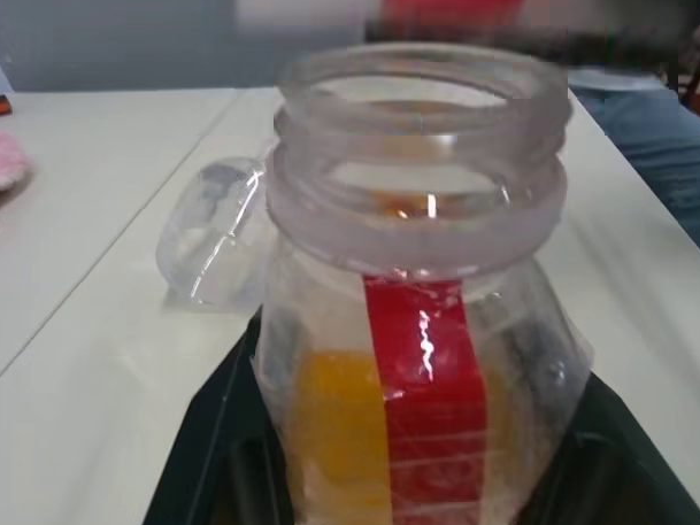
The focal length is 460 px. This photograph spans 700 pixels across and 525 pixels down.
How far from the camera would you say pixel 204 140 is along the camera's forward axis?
47.1cm

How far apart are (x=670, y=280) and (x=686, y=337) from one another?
0.05 metres

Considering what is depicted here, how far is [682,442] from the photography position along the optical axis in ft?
0.62

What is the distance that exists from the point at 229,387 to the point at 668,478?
0.06 m

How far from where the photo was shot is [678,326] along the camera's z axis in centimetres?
23.8

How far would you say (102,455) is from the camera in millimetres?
199

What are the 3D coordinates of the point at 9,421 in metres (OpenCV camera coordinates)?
(-0.165, 0.077, 0.216)

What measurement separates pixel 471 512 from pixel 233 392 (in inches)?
1.49

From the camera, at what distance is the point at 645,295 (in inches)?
10.13

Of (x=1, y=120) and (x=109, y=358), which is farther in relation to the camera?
(x=1, y=120)

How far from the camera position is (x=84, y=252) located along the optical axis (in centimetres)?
32.5

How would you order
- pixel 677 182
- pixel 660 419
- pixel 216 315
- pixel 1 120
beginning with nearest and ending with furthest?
1. pixel 660 419
2. pixel 216 315
3. pixel 1 120
4. pixel 677 182

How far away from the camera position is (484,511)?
0.210 ft

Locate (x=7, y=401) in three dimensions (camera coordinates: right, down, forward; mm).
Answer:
(-173, 71, 225)

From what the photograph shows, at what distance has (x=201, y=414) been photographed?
0.06 m

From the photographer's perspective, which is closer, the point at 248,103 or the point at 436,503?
the point at 436,503

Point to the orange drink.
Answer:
(335,425)
